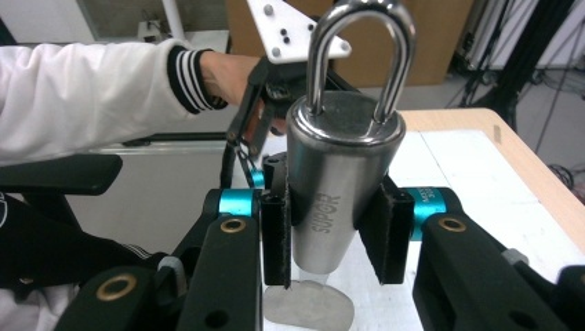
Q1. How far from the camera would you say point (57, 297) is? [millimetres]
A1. 459 millimetres

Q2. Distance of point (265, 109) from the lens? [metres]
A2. 0.261 metres

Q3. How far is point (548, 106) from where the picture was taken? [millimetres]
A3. 1866 millimetres

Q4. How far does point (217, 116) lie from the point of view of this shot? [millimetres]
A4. 1741 millimetres

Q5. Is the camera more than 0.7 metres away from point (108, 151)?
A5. yes

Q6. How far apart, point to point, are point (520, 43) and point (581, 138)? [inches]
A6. 34.3 inches

